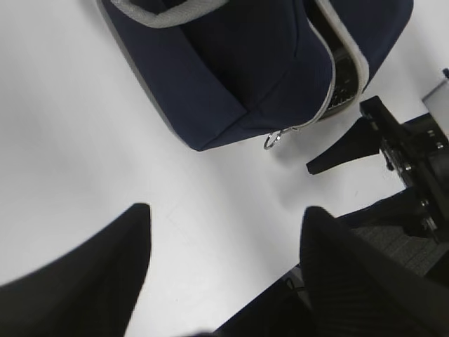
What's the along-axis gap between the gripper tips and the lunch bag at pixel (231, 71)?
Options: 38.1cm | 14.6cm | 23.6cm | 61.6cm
14.6cm
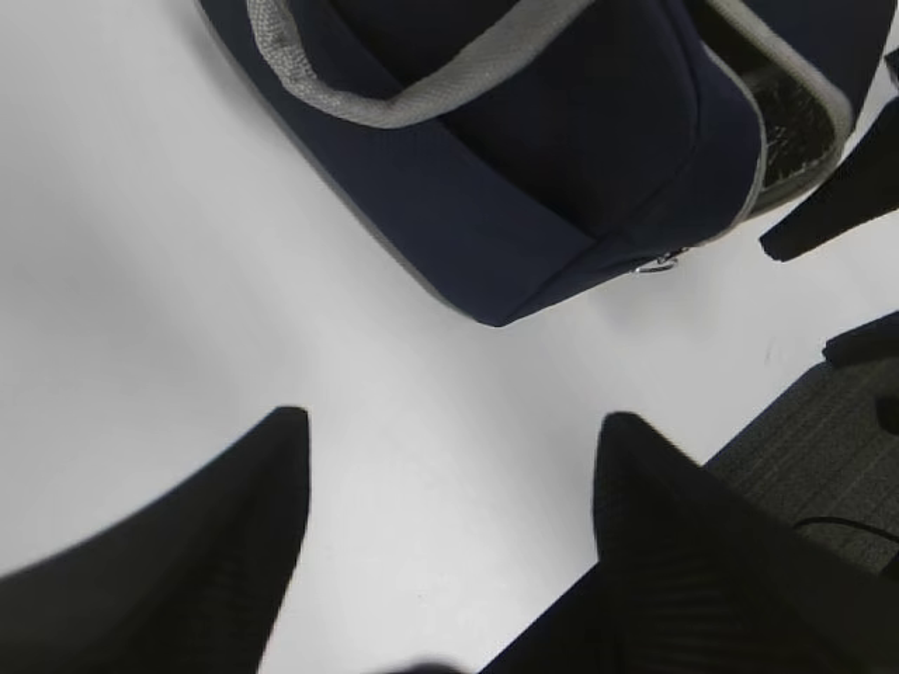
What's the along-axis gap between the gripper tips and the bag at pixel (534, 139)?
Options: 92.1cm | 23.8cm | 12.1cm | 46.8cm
12.1cm
